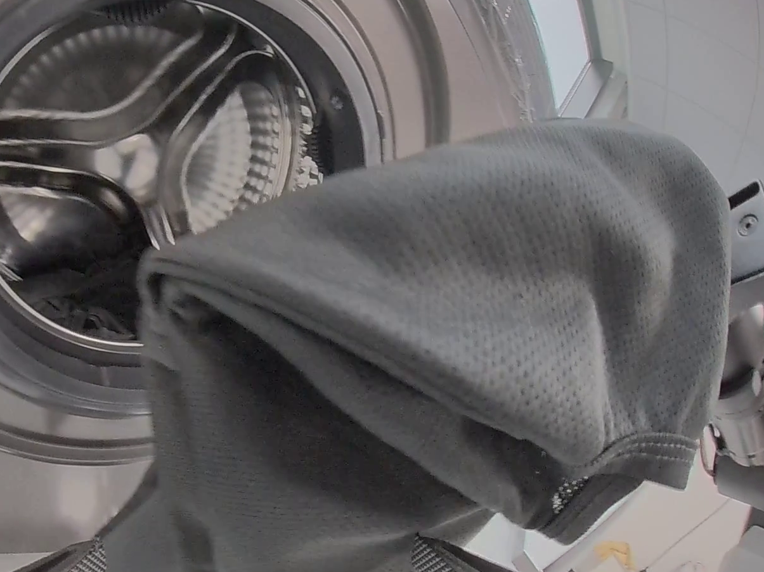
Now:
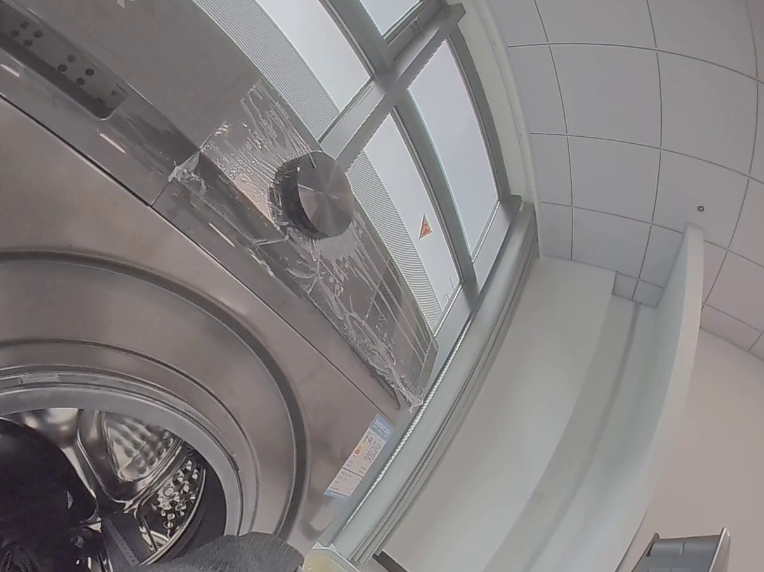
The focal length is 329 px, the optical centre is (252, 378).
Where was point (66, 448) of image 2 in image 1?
[143, 210]
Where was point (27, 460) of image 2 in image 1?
[98, 230]
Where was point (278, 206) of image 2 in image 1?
out of view
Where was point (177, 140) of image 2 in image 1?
out of view
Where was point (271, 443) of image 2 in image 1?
[413, 128]
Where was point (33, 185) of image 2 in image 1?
out of view
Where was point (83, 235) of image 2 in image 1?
out of view
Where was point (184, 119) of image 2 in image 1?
out of view
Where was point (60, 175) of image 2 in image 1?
out of view
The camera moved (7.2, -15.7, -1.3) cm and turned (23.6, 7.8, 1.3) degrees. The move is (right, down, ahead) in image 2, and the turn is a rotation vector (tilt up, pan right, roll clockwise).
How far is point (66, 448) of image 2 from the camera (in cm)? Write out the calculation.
Same point in image 1: (143, 210)
Lens distortion: too large to triangulate
Depth by eye ~ 47.3 cm
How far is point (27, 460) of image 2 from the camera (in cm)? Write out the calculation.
Same point in image 1: (98, 230)
Lens distortion: too large to triangulate
Depth by eye ~ 45.0 cm
